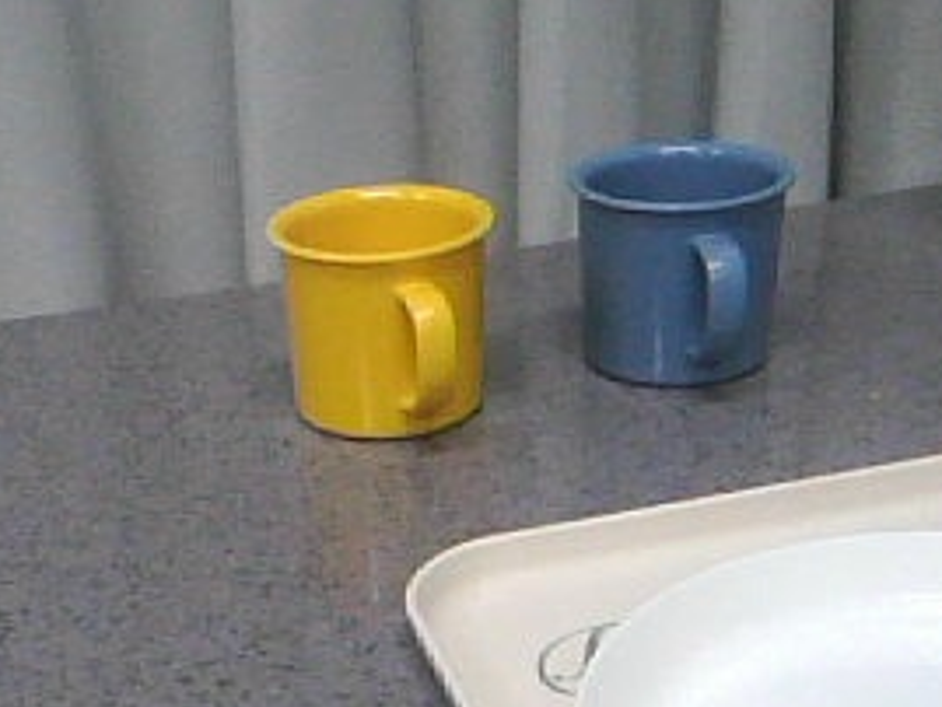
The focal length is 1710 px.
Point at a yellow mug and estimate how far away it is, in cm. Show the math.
Position in the image: (428, 372)
Edges: (288, 309), (481, 309)
Apparent size = 481 − 288 = 193 px
Physical size ≈ 6.6 cm
Depth = focal length × physical size / apparent size = 1710 × 6.6 / 193 = 58.5 cm
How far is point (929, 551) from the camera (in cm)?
46.2
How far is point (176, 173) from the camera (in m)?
0.73
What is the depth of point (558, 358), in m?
0.65
